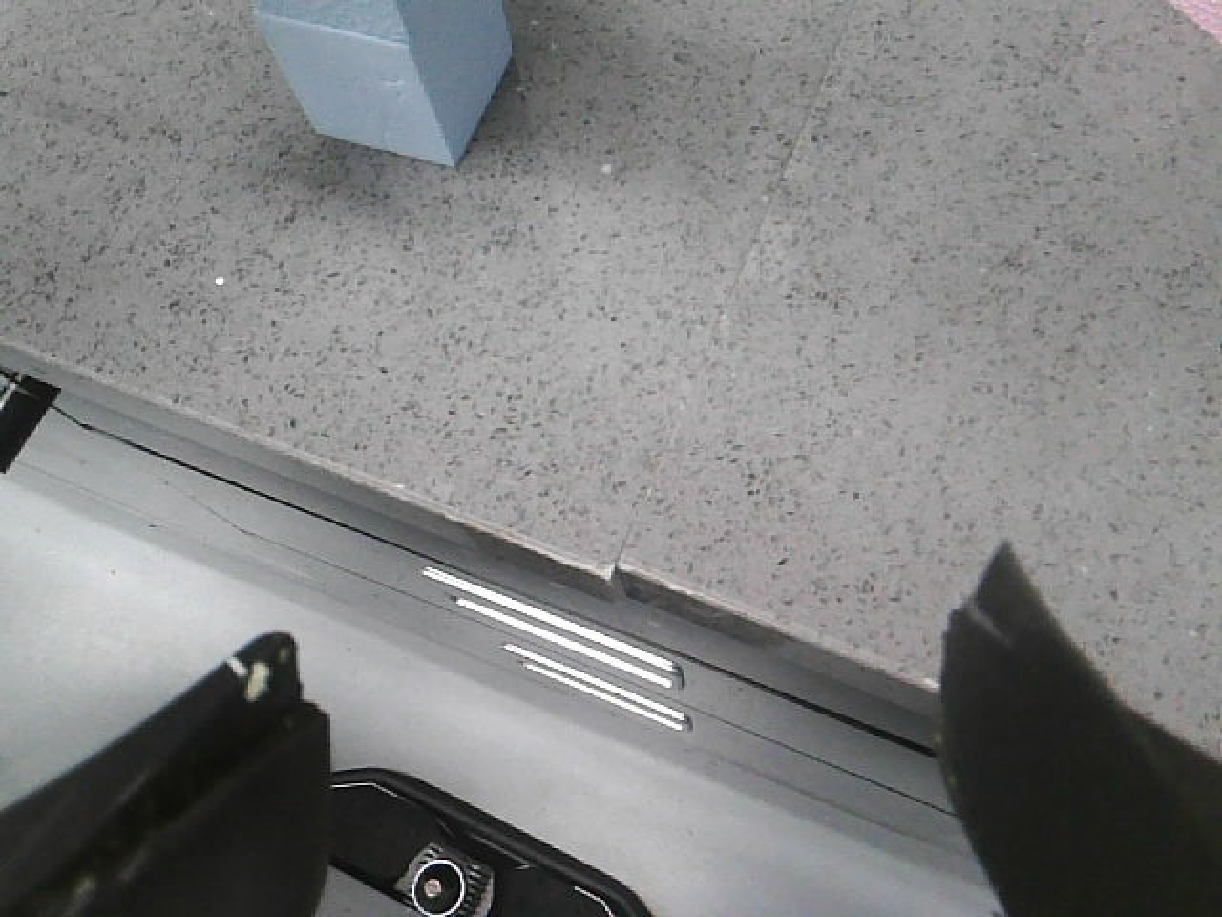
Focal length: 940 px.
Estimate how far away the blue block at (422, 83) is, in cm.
34.2
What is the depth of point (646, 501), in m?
0.297
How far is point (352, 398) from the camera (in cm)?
32.2
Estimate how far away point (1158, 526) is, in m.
0.278
